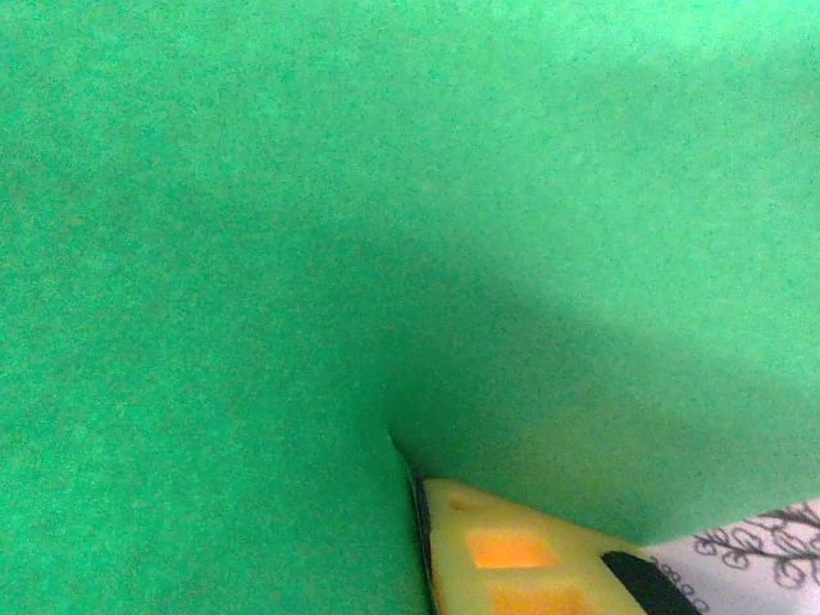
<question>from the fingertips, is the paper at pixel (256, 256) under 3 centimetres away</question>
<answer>No.</answer>
